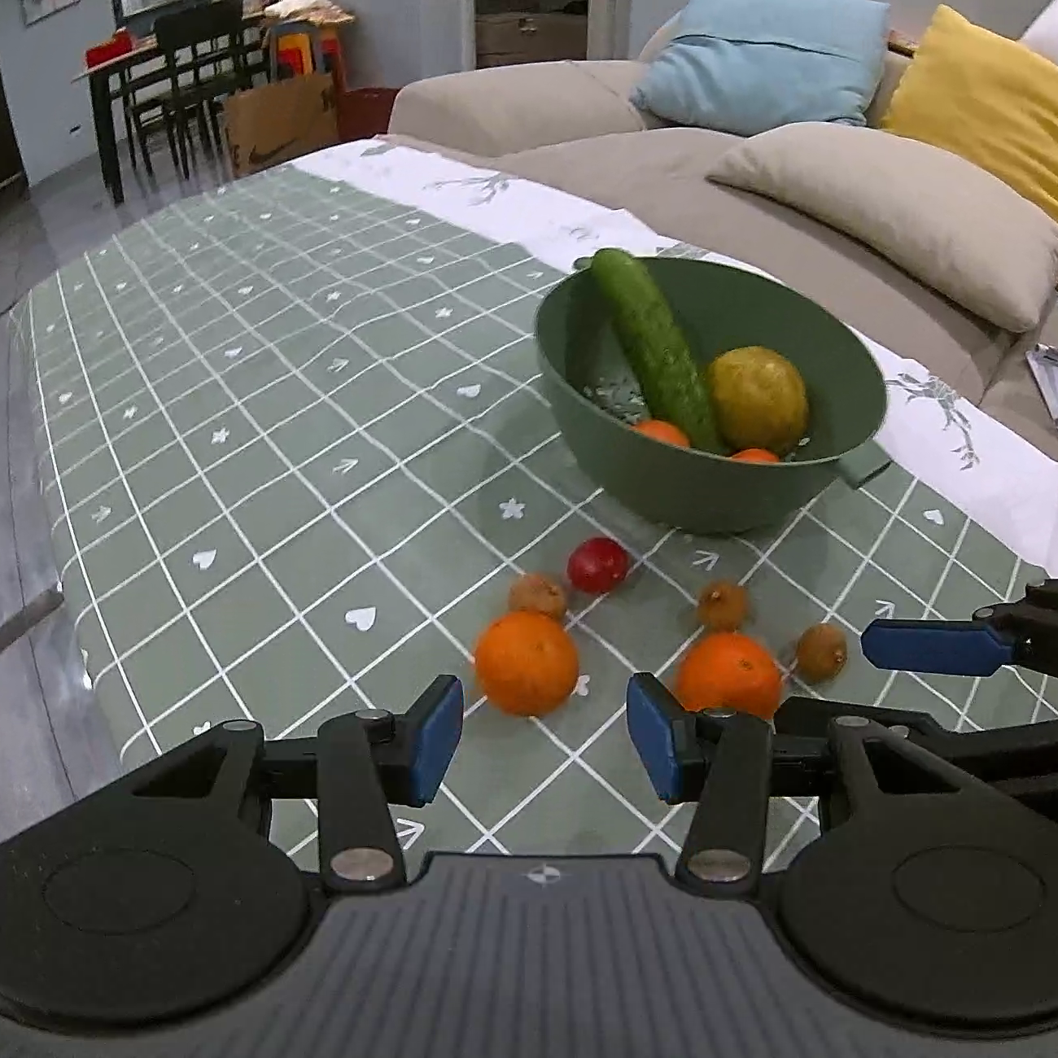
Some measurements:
Of the yellow-green round fruit located at (758,391) and the green bowl, the one in front from the camera's view is the yellow-green round fruit.
From where the picture was taken, the small red fruit located at (601,563) is about 283 millimeters away.
In reality, the small red fruit located at (601,563) is 29 millimeters wide.
The camera sees the cucumber at a depth of 321 millimeters.
